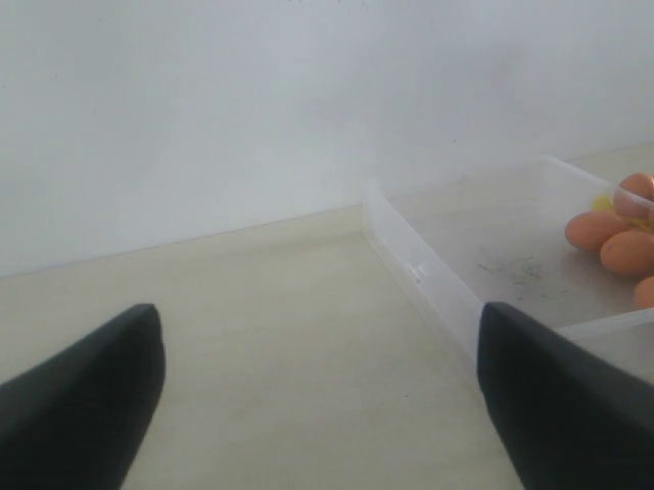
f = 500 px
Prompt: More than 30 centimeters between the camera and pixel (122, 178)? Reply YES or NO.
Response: YES

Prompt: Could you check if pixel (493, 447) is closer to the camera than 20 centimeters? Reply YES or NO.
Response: NO

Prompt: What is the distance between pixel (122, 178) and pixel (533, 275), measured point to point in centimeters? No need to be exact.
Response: ~45 centimeters

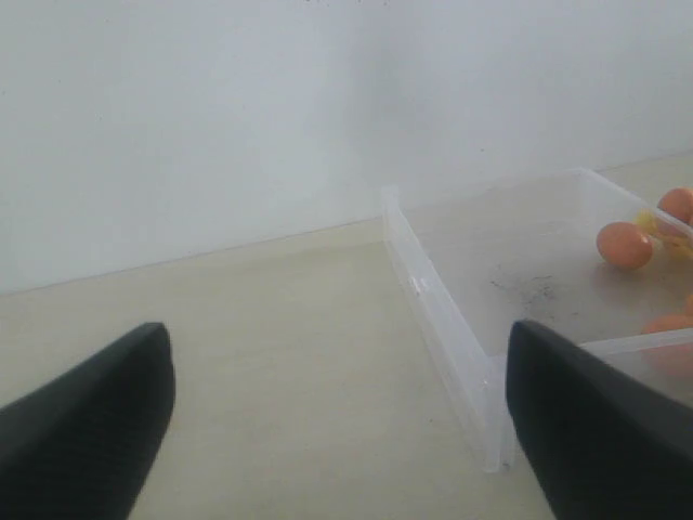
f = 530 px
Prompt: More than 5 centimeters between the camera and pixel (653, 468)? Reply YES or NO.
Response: YES

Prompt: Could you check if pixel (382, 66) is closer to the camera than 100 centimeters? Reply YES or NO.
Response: YES

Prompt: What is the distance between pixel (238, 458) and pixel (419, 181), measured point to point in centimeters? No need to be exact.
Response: ~40 centimeters

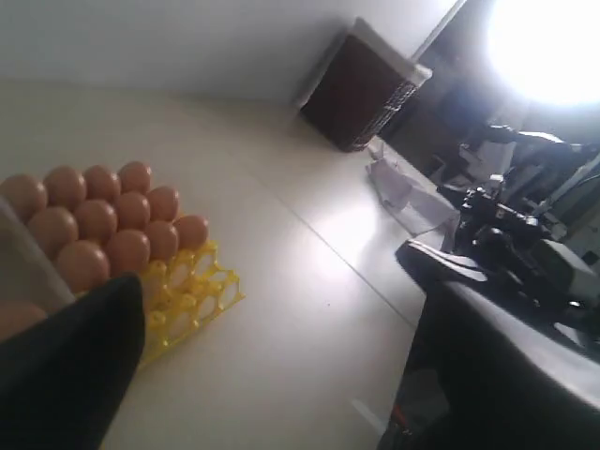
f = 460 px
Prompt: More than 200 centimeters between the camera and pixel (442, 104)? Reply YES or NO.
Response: YES

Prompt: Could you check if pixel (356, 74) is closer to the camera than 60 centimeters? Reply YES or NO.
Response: NO

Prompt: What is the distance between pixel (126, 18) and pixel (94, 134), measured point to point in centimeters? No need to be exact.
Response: ~20 centimeters

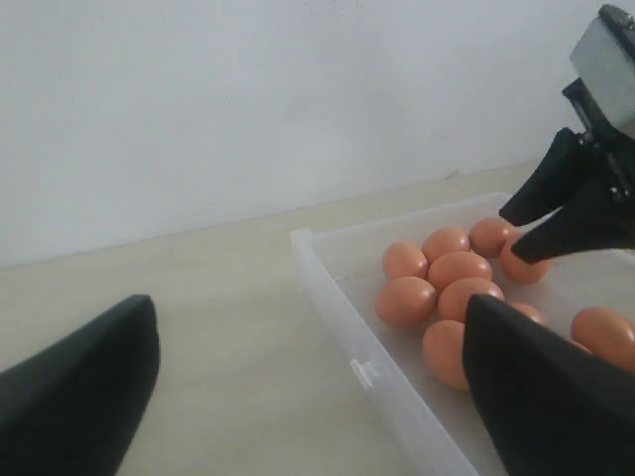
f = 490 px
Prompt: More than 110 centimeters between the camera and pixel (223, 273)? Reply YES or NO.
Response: NO

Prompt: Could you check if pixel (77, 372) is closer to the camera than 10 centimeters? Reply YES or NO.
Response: YES

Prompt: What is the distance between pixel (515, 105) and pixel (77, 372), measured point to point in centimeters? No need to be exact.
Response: ~72 centimeters

